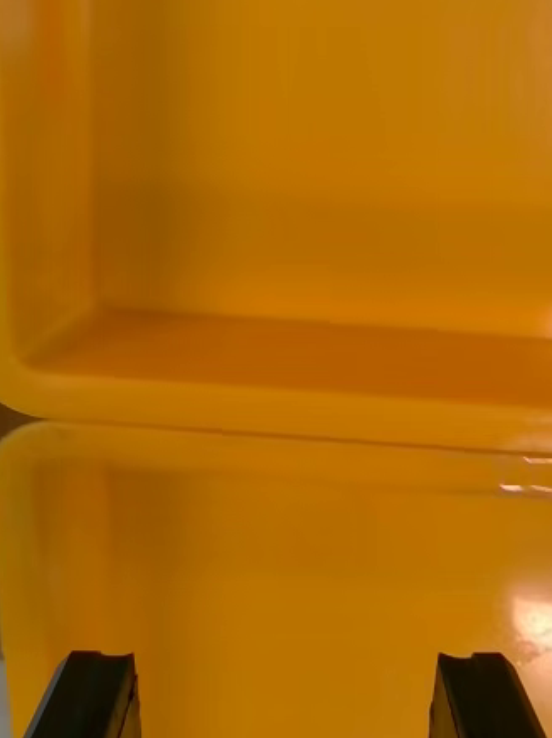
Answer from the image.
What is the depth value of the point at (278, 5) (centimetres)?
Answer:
roughly 22.7 centimetres
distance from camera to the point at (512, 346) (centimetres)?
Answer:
roughly 25.6 centimetres
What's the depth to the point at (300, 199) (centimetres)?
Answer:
roughly 24.9 centimetres
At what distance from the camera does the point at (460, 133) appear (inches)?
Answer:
roughly 9.3 inches
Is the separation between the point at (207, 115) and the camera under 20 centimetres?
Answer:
no
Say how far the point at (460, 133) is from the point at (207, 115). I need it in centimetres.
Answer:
roughly 9.2 centimetres
